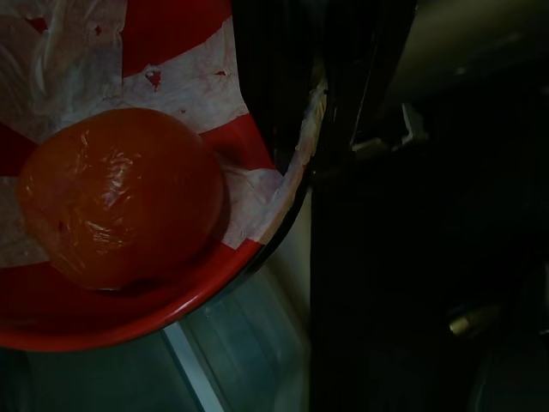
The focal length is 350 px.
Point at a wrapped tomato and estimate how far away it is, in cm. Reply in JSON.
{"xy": [119, 196], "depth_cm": 8.9}
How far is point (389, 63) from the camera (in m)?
0.064
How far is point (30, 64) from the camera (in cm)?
14.1
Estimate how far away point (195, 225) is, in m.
0.103
